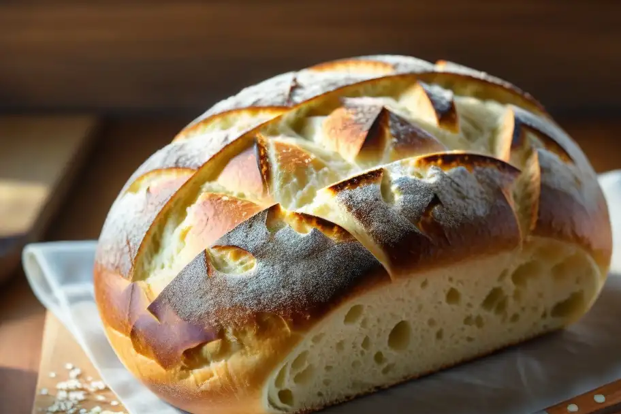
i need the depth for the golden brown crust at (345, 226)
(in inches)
23.3
